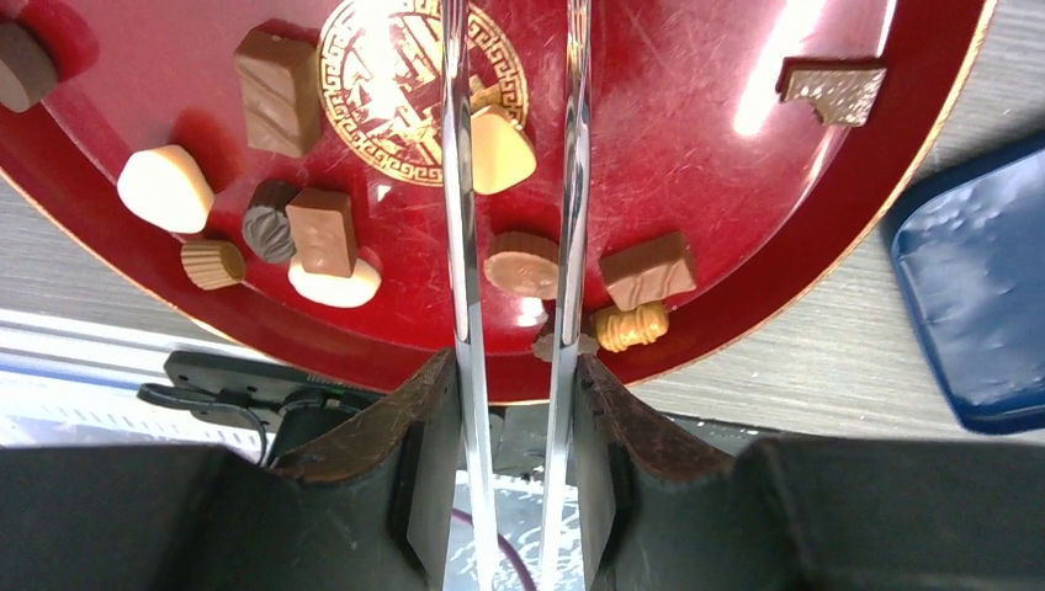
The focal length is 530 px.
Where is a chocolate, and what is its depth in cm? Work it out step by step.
Location: (651, 271)
Edge pixels: (606, 287), (692, 258)
Apparent size = √((692 - 606)² + (287 - 258)²) = 91 px
Real size ≈ 3.5 cm
Depth = focal length · real size / apparent size = 530 · 3.5 / 91 = 20.4 cm
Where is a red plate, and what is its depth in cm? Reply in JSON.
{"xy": [720, 165], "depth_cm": 18.6}
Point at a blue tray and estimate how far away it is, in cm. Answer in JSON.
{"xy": [963, 227], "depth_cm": 19.6}
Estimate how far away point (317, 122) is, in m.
0.184
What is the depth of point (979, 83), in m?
0.162
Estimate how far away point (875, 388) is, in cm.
27.6
